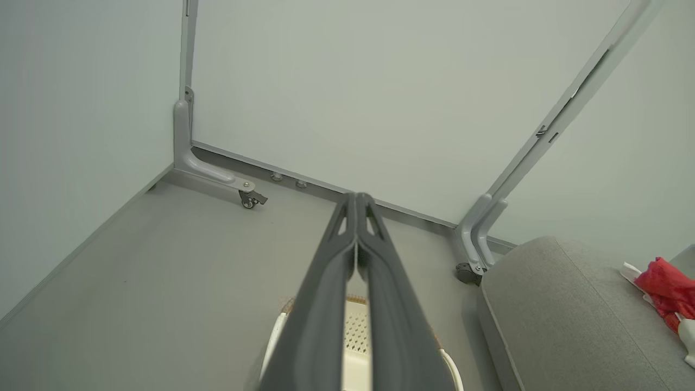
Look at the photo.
nearer to lens (point <499, 95> / point <617, 342>): Point <617, 342>.
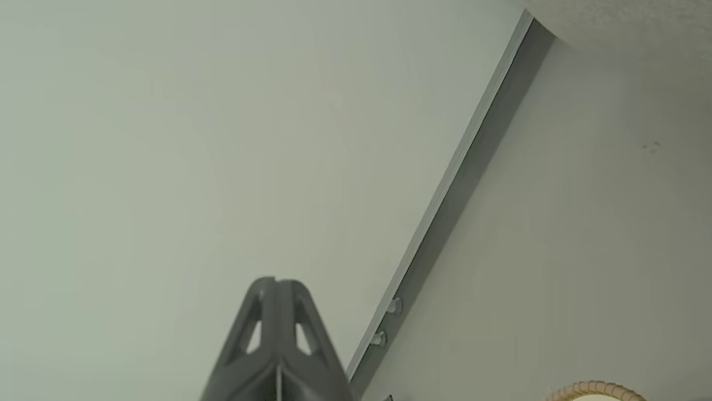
nearer to lens (point <559, 113> / point <67, 54>): Point <67, 54>.
